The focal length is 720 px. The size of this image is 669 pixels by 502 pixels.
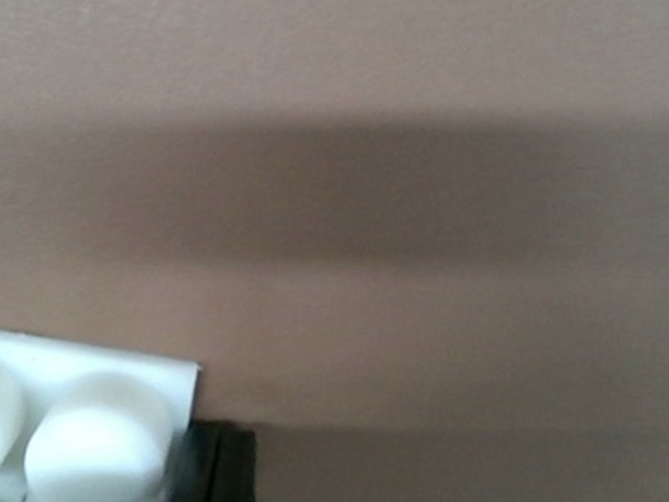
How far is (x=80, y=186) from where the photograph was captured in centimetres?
14.5

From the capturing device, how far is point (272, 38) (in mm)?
141

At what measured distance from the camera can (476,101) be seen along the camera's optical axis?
14.8 centimetres

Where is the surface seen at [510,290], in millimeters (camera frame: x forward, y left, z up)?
(159, -37, -8)

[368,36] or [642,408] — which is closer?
[368,36]

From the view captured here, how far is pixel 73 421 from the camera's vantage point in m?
0.136

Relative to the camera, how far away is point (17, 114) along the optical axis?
140 mm

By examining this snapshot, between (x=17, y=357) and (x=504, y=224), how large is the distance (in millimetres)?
106

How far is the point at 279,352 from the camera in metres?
0.158

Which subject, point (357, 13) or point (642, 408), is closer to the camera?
point (357, 13)

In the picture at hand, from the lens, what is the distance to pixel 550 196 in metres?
0.154

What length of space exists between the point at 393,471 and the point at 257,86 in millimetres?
91

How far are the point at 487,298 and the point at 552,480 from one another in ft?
0.154

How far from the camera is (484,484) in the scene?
6.70 inches

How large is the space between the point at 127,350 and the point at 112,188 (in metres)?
0.036

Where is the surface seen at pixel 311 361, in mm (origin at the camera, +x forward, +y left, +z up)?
(159, 5, -24)

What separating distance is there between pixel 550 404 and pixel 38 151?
0.124 meters

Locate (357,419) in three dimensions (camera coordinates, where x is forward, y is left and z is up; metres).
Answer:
(0.163, -0.005, -0.037)

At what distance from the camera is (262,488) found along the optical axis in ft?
0.541

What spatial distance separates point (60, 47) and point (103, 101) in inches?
0.53
